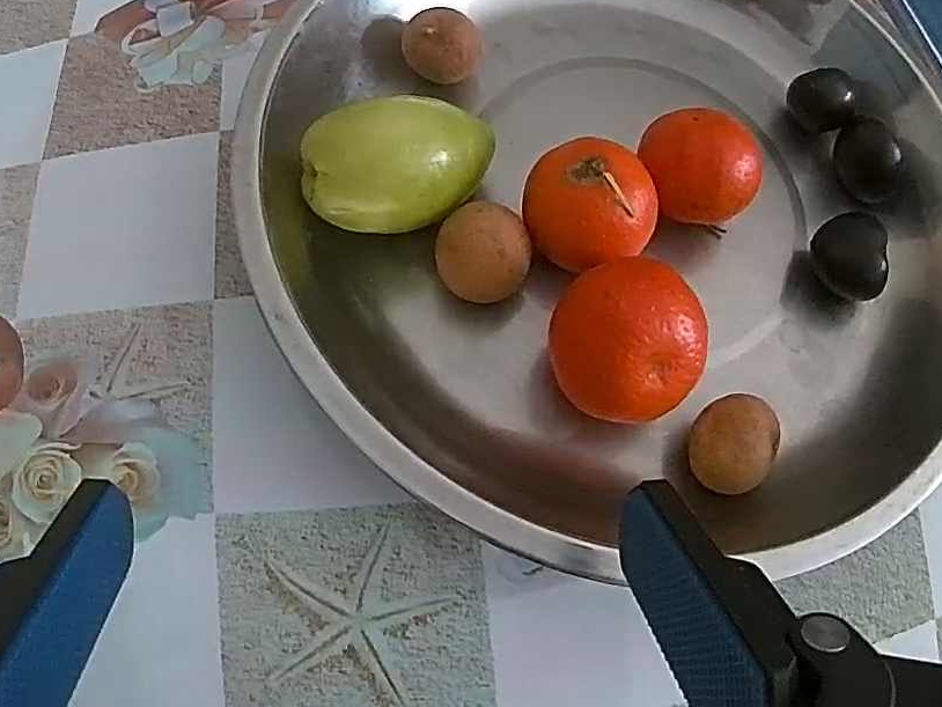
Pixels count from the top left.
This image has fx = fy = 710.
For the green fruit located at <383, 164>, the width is 2.0 inches.
